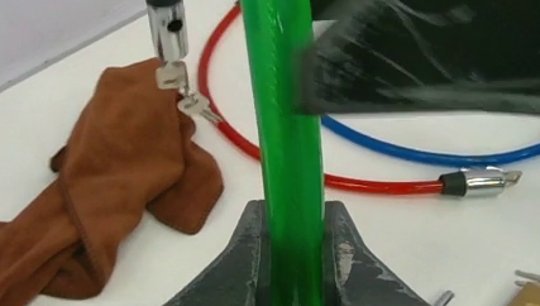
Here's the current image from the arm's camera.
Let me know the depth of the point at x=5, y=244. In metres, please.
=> 0.45
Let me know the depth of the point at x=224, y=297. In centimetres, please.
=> 8
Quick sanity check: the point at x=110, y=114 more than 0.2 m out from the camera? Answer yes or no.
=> yes
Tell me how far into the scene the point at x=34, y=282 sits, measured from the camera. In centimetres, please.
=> 44
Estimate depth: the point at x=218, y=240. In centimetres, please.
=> 49
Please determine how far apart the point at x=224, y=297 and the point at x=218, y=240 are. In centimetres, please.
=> 41
